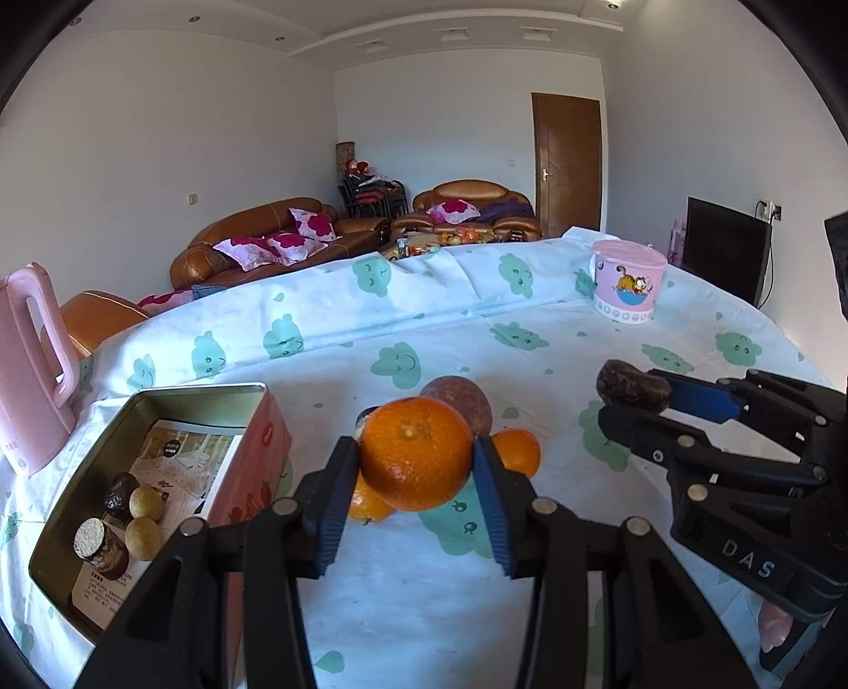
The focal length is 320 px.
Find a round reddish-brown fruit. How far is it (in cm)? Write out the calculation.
Position in the image: (467, 403)
Opposite edges: (434, 379), (492, 422)
Span in the image = √((492 - 434)² + (422 - 379)²) = 72 px
Actual span ≈ 4.2 cm
Distance from the camera = focal length · actual span / span in the image = 320 · 4.2 / 72 = 18.7 cm
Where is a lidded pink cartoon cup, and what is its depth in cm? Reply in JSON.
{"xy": [627, 285], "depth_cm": 30.8}
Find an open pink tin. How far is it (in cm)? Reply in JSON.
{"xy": [254, 456], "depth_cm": 16.3}
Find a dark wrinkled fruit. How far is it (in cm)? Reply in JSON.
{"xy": [630, 386], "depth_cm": 12.0}
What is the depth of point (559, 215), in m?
3.538
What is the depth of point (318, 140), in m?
3.219
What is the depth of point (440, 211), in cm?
309.9
